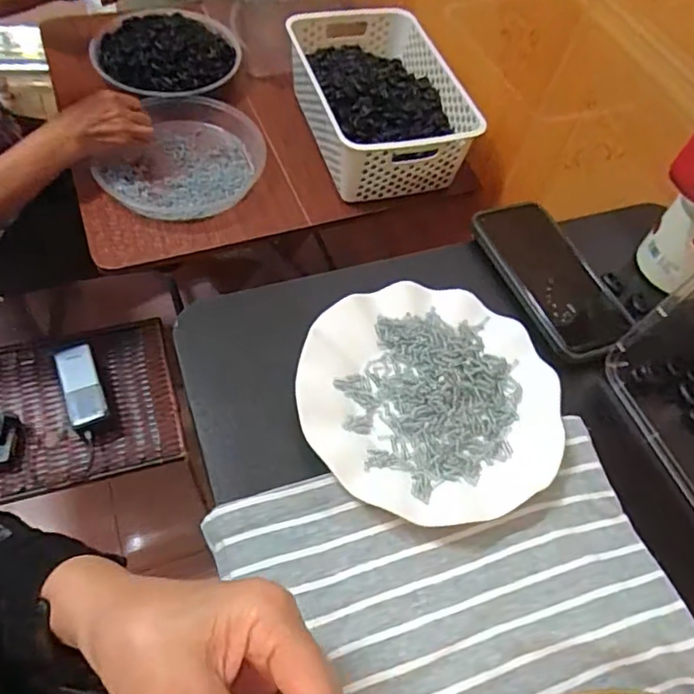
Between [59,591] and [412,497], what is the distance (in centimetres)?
20.5

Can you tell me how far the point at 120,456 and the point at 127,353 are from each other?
6.76 inches

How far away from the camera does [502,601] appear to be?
0.35 metres

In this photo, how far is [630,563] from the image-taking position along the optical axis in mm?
369

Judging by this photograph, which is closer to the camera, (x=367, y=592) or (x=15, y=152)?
(x=367, y=592)

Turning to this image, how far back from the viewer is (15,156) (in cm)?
69.4

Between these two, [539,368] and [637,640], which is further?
[539,368]

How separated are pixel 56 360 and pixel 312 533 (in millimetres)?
637

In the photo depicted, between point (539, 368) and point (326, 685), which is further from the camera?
point (539, 368)

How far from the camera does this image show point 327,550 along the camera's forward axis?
0.36m

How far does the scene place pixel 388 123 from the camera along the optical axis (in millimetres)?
811

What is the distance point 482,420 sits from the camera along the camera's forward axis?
407 millimetres

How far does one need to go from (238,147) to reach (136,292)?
0.53 m

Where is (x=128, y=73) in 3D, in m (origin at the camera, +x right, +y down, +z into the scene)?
(-0.338, -0.424, 0.870)

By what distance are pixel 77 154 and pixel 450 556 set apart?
0.68 metres

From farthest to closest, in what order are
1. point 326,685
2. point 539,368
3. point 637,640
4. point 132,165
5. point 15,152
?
point 132,165, point 15,152, point 539,368, point 637,640, point 326,685

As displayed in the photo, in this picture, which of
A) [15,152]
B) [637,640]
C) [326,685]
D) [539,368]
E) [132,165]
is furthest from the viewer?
[132,165]

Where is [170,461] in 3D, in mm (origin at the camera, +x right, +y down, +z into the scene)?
(-255, 165, 812)

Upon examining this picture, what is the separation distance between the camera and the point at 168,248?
0.75 m

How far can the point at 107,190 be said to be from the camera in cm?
74.7

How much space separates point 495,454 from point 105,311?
3.533ft

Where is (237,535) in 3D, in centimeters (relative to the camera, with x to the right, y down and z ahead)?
(-6.9, 11.8, 35.5)

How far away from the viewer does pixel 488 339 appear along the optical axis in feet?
1.45
